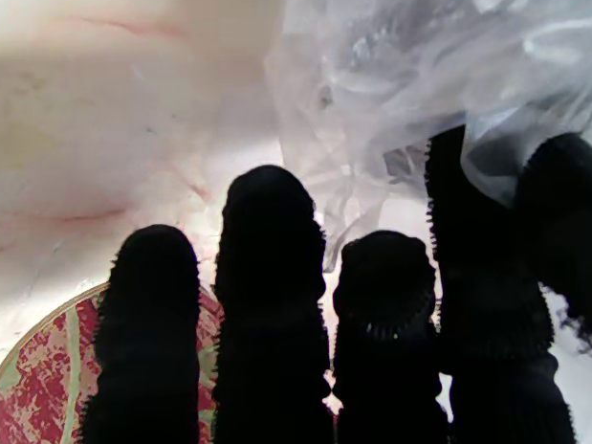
distance camera the surface at (205, 34)
about 19.5 centimetres
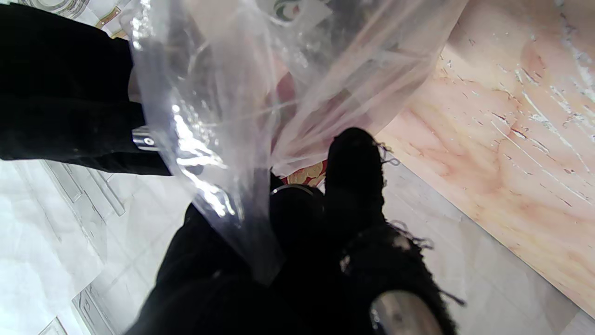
distance camera the surface at (75, 200)
about 57.9 centimetres
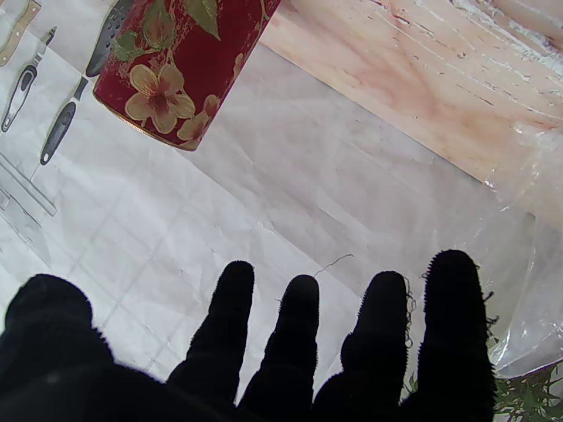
distance camera the surface at (467, 135)
about 35.6 centimetres
